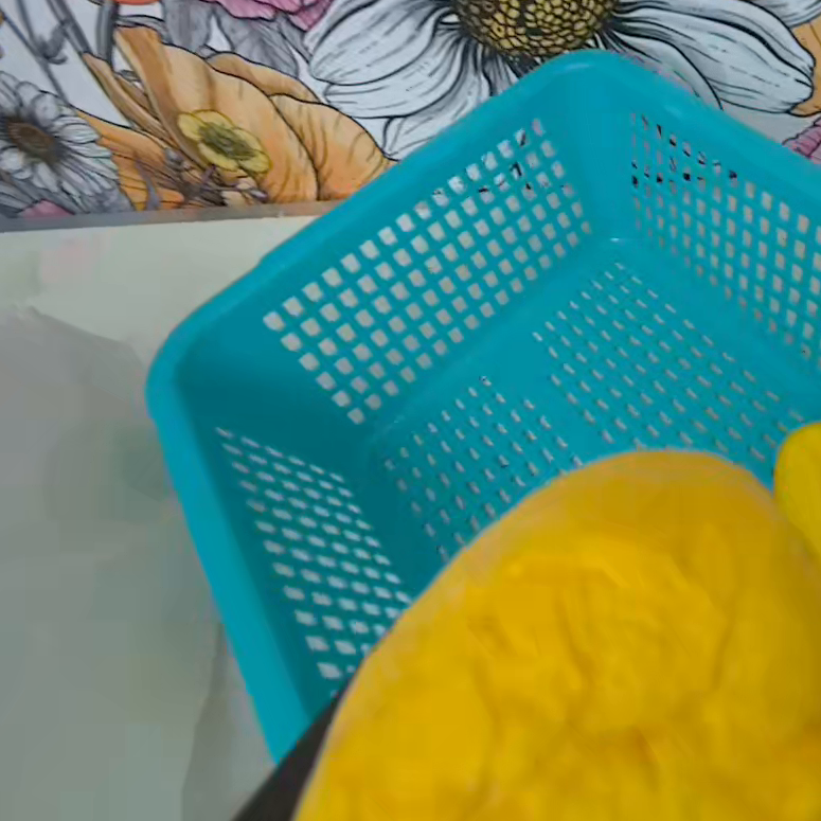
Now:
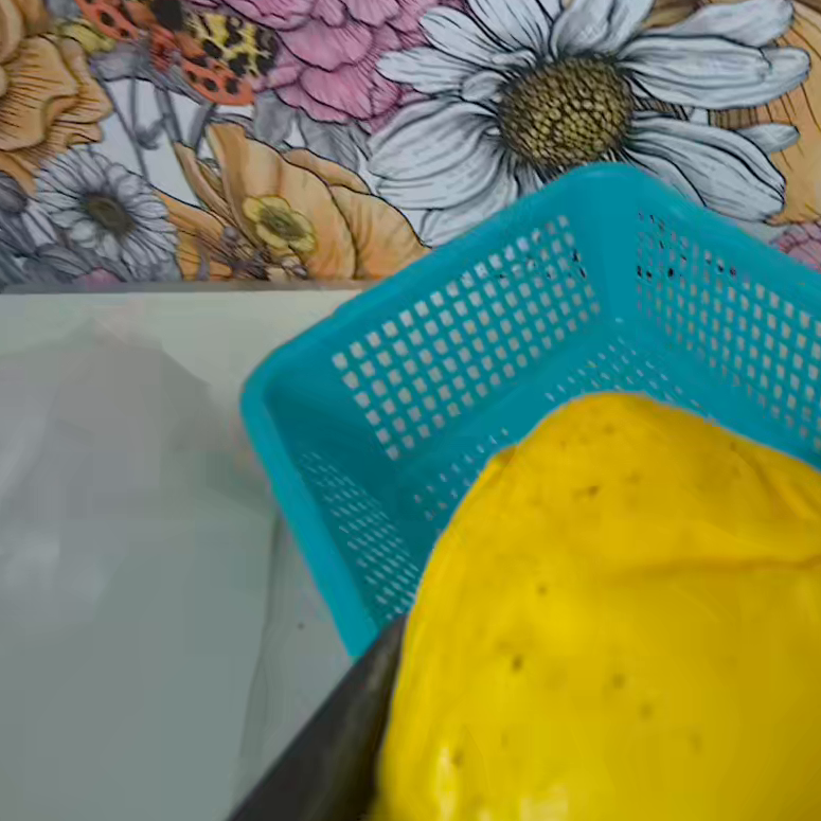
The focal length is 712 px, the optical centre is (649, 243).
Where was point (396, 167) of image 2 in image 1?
[342, 70]
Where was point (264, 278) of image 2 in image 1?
[220, 203]
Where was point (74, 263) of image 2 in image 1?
[14, 195]
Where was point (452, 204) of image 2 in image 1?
[415, 110]
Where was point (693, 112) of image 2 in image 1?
out of view
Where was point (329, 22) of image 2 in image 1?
out of view
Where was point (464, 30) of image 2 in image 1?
out of view
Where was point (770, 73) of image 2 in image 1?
out of view
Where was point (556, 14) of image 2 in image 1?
out of view
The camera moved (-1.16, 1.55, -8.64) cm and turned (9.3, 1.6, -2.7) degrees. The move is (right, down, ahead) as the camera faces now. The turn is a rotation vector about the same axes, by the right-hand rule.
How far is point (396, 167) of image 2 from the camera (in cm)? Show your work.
In image 1: (342, 70)
Lens distortion: small, but non-square pixels can throw off triangulation
Estimated depth ≈ 55.7 cm
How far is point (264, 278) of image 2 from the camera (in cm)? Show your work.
In image 1: (220, 203)
Lens distortion: small
With the camera's turn undone = (220, 203) rotated by (-9.3, -1.6, 2.7) degrees = (191, 298)
Shift in x = 191 - 264 = -73 px
Pixels from centre = 191 - 649 = -458 px
Depth = (focal length * move right - pixels from centre * move ahead) / shift = (712 * (-1.16) - (-458) * (-8.64)) / (-73) = (-825.92 - 3957.12) / (-73) = -4783.04 / (-73) = 65.5 cm
